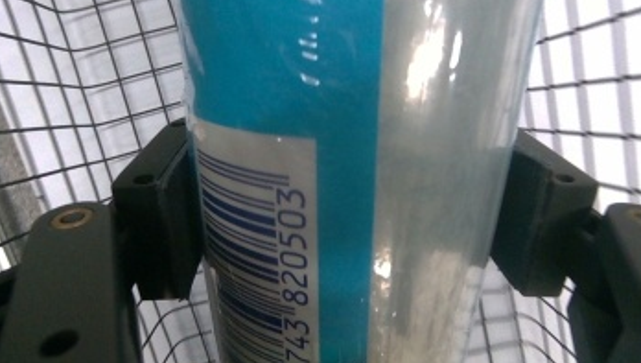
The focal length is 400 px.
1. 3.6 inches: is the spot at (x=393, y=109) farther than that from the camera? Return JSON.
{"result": false}
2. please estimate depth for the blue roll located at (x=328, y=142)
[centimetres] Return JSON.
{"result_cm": 6.5}
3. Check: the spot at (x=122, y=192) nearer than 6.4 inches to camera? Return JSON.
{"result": true}
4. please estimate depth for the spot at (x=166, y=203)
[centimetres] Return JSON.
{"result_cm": 7.8}
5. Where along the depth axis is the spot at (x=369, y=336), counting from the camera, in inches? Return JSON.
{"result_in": 3.0}
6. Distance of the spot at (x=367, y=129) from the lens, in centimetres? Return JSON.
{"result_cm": 6.4}
